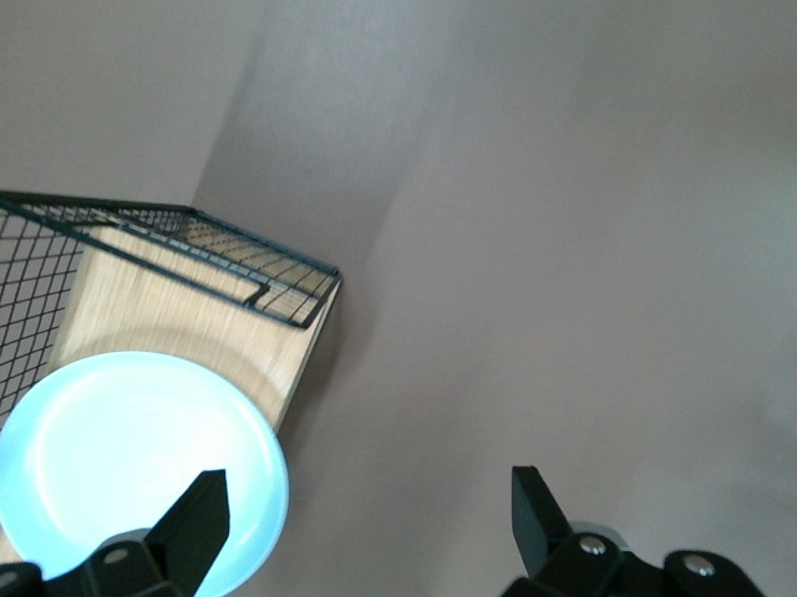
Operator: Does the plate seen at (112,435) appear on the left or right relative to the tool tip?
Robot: left
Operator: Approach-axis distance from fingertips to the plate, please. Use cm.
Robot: 14.2cm
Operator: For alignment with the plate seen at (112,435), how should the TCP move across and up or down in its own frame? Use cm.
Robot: left by 17.4cm, down by 4.4cm
